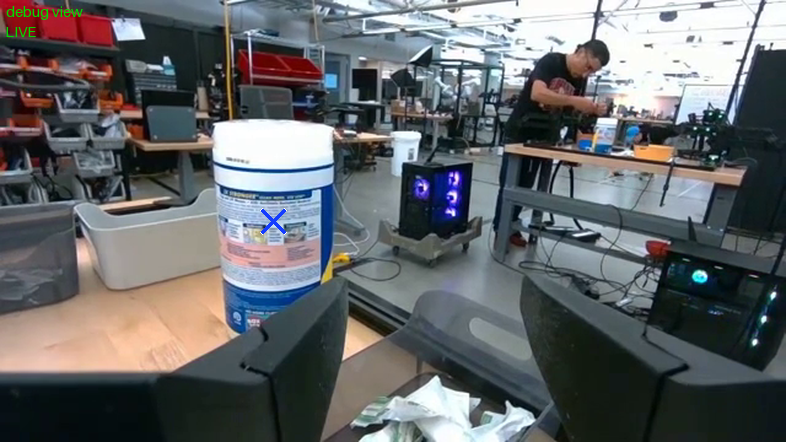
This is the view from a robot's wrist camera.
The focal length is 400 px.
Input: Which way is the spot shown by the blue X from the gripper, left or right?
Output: Should be left.
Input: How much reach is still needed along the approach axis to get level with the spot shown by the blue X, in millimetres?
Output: Close to 229 millimetres.
